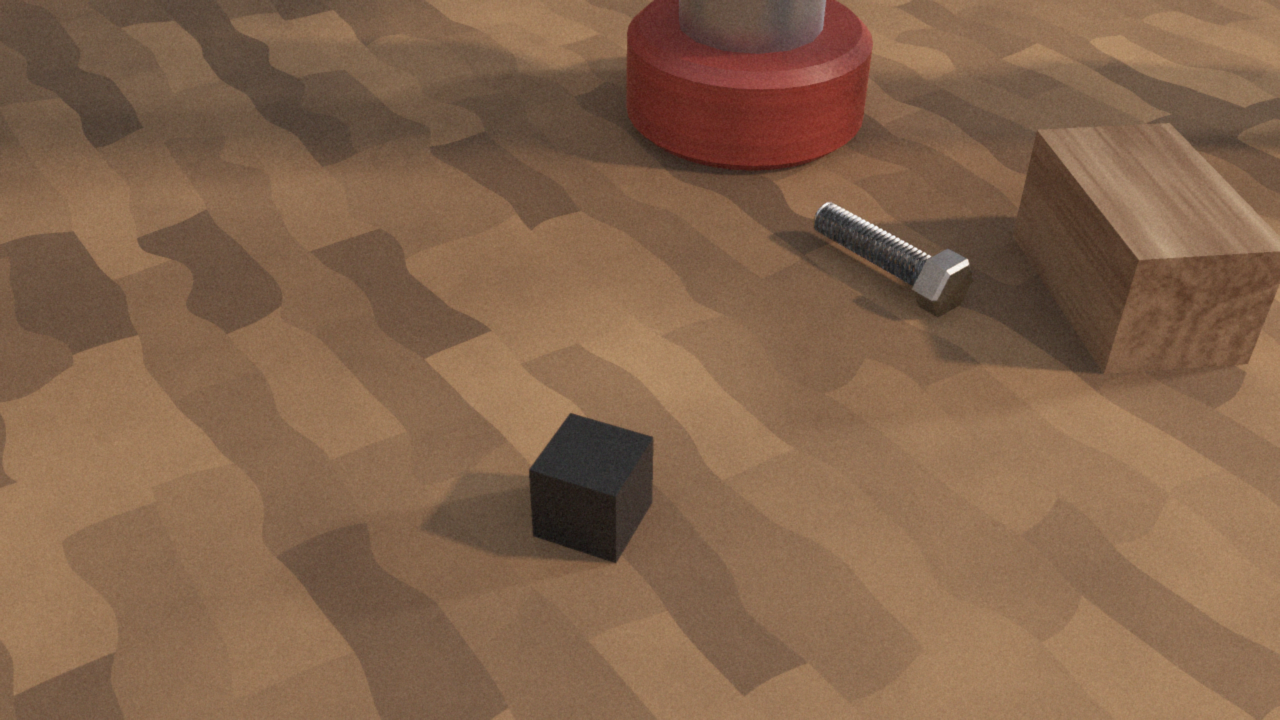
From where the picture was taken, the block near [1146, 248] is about twelve inches away.
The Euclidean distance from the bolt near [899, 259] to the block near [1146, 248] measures three inches.
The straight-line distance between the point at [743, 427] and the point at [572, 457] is two inches.
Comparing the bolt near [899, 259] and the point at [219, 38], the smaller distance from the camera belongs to the bolt near [899, 259].
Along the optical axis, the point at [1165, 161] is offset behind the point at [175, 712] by four inches.
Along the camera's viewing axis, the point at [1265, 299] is twelve inches out.
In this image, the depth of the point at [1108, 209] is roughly thirteen inches.
